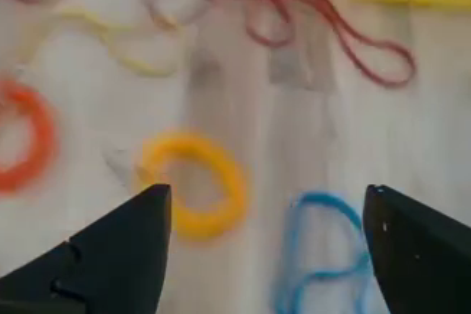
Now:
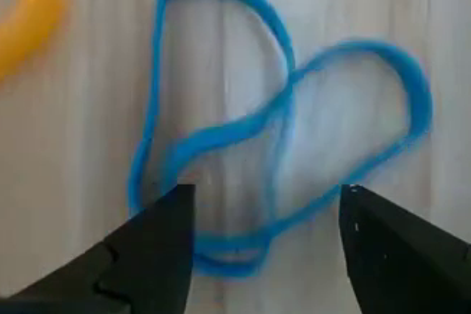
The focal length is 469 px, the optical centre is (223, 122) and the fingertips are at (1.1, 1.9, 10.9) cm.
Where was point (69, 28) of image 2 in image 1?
[250, 214]
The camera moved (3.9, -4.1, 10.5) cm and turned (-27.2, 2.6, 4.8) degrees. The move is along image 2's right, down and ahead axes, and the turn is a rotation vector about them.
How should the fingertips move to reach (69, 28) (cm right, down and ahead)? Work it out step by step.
Match in image 1: (250, 214)
Lens distortion: small
With the camera's turn undone = (250, 214) rotated by (27.2, -2.6, -4.8) degrees = (227, -15)
Shift in x = 227 − 69 = 158 px
Pixels from centre = 227 − 223 = 4 px
Depth = (focal length × move right − pixels from centre × move ahead) ÷ shift = (469 × 3.9 − 4 × 10.5) ÷ 158 = (1829.1 − 42) ÷ 158 = 1787.1 ÷ 158 = 11.3 cm
Right of the camera = (x − centre x) × depth ÷ focal length = (69 − 223) × 11.3 ÷ 469 = -3.7 cm
Down from the camera = (y − centre y) × depth ÷ focal length = (28 − 122) × 11.3 ÷ 469 = -2.3 cm
Offset = (right, down, depth) − fingertips = (-3.7, -2.3, 11.3) − (1.1, 1.9, 10.9) = (-4.8, -4.2, 0.4) cm
Between the fingers? no
